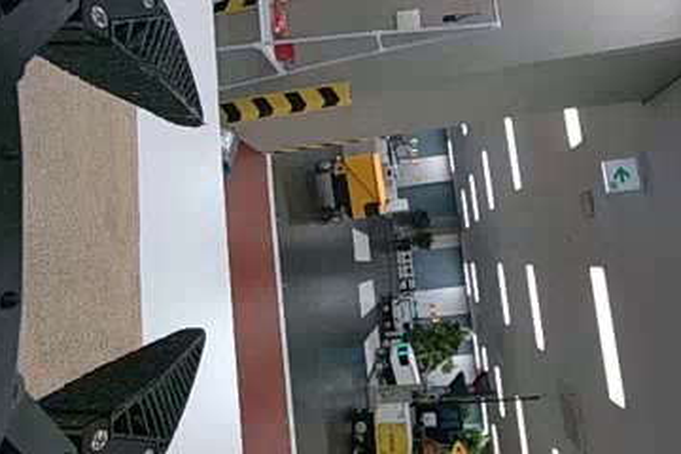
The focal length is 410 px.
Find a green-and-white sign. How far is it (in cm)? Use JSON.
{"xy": [621, 174], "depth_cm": 284.3}
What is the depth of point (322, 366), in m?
4.250
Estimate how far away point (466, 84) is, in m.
2.247
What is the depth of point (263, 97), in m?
2.274
